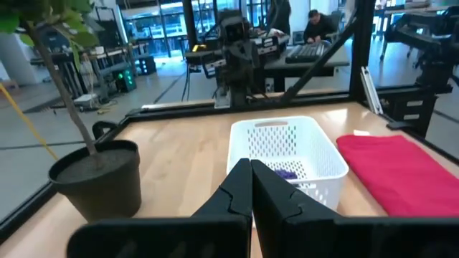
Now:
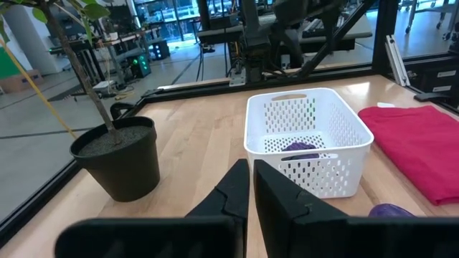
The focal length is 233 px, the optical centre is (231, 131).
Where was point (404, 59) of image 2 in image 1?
[378, 89]
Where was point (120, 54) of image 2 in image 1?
[105, 68]
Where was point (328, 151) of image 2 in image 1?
[306, 181]
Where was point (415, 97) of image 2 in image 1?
[387, 126]
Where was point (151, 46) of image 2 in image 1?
[138, 62]
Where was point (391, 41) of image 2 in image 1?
[366, 72]
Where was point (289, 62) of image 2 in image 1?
[273, 84]
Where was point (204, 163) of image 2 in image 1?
[186, 187]
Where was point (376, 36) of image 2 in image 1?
[352, 67]
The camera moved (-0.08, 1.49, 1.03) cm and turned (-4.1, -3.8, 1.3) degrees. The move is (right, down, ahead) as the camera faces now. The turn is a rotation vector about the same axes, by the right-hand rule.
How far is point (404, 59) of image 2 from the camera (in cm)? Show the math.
Match in image 1: (378, 89)
Lens distortion: small
Corrected for the turn = (378, 89) rotated by (4.1, 3.8, -1.3) degrees = (402, 65)
Disparity in y = 65 - 59 = 6 px, too small to triangulate
Estimated depth ≈ 69.0 cm
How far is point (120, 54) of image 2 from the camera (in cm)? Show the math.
Match in image 1: (105, 68)
Lens distortion: small
Corrected for the turn = (105, 68) rotated by (4.1, 3.8, -1.3) degrees = (120, 55)
Disparity in y = 55 - 54 = 1 px, too small to triangulate
Estimated depth ≈ 395.1 cm
